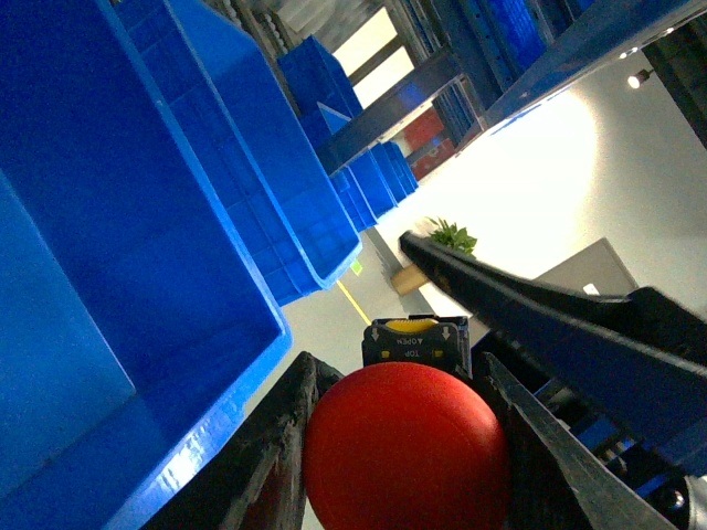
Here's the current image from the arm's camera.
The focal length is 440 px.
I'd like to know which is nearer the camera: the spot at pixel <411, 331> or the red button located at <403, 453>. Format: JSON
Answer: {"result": "red button located at <403, 453>"}
